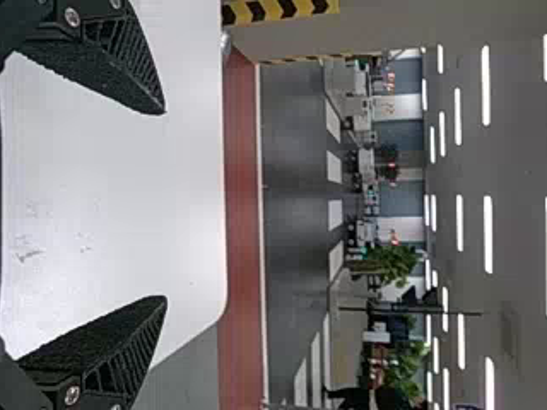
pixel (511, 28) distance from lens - 2.28 metres
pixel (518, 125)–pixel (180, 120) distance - 5.08 metres
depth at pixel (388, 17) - 2.20 metres
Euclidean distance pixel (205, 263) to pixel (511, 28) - 2.72 metres
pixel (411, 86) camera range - 10.80 metres
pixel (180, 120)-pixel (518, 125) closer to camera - pixel (180, 120)
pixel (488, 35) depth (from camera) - 2.40 metres
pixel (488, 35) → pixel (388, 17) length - 0.79 metres
